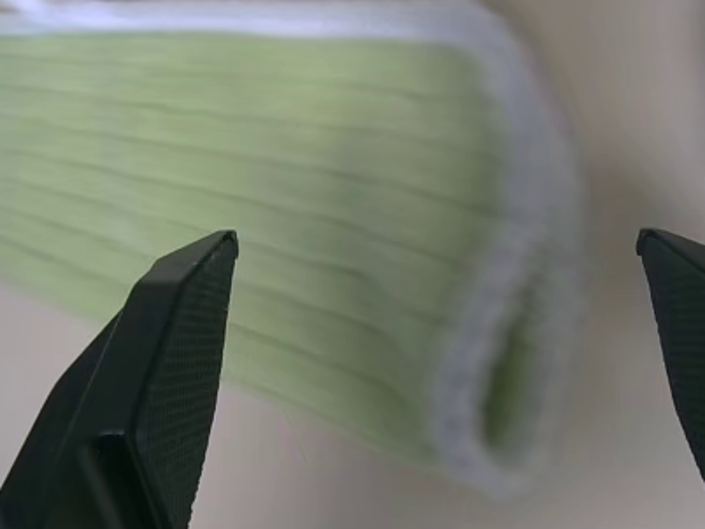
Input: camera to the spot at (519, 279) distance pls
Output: about 17 cm
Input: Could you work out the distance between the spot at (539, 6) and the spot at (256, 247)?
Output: about 12 cm
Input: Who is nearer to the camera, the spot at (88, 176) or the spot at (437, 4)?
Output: the spot at (437, 4)
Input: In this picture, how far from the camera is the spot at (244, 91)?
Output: about 23 cm
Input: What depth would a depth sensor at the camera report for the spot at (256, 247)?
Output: about 23 cm
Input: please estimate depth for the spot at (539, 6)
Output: about 17 cm
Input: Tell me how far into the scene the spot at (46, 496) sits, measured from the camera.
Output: about 7 cm
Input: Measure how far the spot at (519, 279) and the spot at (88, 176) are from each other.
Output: about 18 cm
